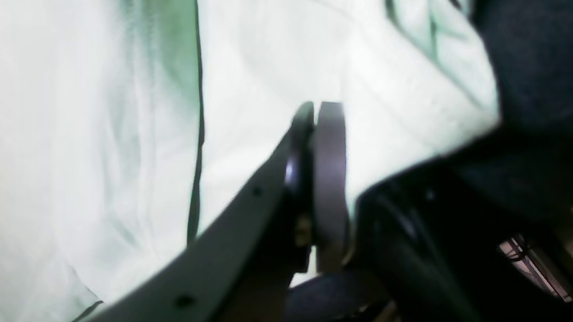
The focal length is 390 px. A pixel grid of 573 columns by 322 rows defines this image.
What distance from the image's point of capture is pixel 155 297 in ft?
0.198

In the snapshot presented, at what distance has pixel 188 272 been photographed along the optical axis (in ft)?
0.214

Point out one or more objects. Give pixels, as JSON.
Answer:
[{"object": "T-shirt", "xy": [59, 83]}]

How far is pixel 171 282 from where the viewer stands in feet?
0.209

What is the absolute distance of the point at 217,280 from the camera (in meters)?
0.063
